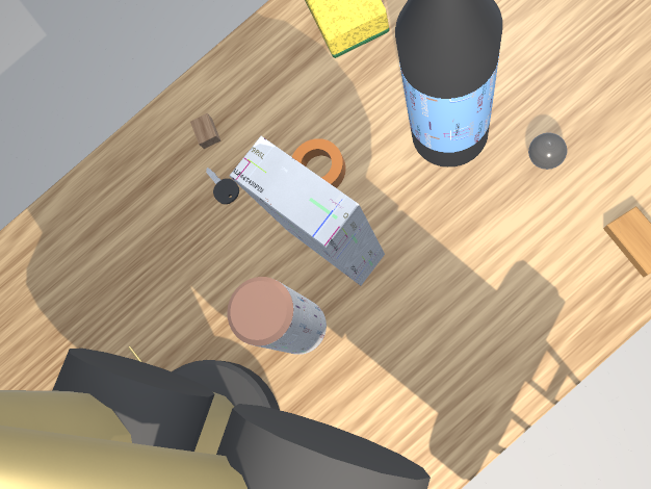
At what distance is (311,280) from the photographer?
23.49 inches

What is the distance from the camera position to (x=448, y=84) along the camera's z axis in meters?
0.430

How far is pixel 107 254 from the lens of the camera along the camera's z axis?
0.649 m

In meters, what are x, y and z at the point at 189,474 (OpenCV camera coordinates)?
(-0.055, 0.093, 0.249)

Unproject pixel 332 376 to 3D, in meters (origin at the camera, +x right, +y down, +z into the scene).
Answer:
(0.006, 0.124, 0.572)

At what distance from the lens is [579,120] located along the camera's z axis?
0.578 metres

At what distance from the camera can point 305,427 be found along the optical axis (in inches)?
12.23

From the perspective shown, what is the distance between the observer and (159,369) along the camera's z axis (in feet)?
1.476

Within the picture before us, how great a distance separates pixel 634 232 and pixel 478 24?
25.9 cm

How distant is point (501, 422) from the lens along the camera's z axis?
20.98 inches

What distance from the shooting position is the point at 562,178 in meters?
0.569

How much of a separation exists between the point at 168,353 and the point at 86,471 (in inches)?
15.40

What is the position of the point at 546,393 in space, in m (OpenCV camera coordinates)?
(0.193, 0.130, 0.531)

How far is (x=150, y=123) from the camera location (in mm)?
676
